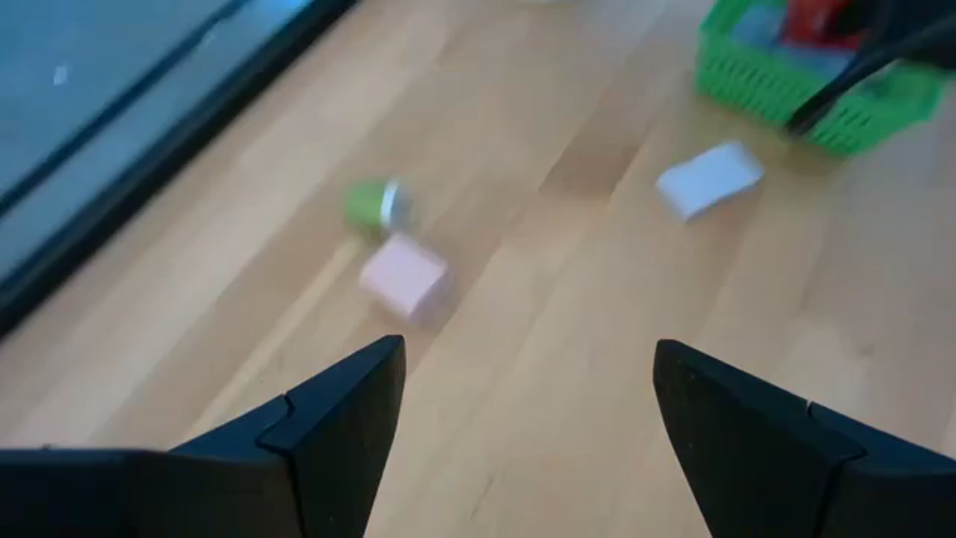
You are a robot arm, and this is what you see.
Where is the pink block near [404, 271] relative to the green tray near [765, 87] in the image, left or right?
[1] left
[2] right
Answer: [1]
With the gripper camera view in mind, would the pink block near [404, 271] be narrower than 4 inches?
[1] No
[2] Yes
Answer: [2]
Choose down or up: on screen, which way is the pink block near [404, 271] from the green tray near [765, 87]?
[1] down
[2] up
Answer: [1]
